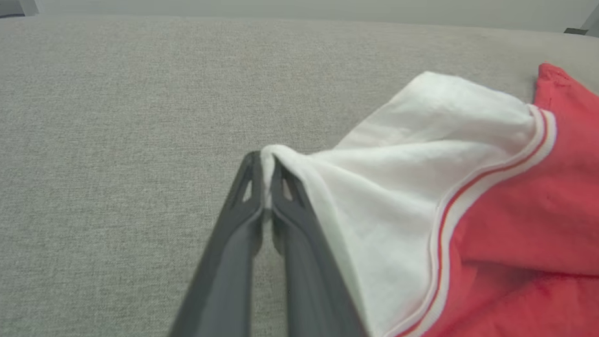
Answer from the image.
does the white sleeve @ (410, 176) sit closer to the lens than the spot at (46, 215) does
Write 1 for yes and 0 for no. 1
does the spot at (26, 265) sit closer to the lens than the spot at (423, 13) does
Write 1 for yes and 0 for no. 1
does the spot at (348, 33) sit closer to the lens than the spot at (203, 80) does
Write 1 for yes and 0 for no. 0
does the spot at (491, 172) sit closer to the lens than the spot at (594, 10) does
Write 1 for yes and 0 for no. 1
distance from the spot at (491, 172) to the white sleeve @ (410, 176)? Give it in cm. Reply in plain English. That's roughly 4.4 cm.
Between the spot at (26, 265) and the spot at (46, 215), what's the distance? Give it in cm. Reply in plain English. 2.9 cm
Distance of the spot at (594, 10) relative to the spot at (348, 33)? Give it in cm. Reply in plain English. Roughly 71.9 cm.
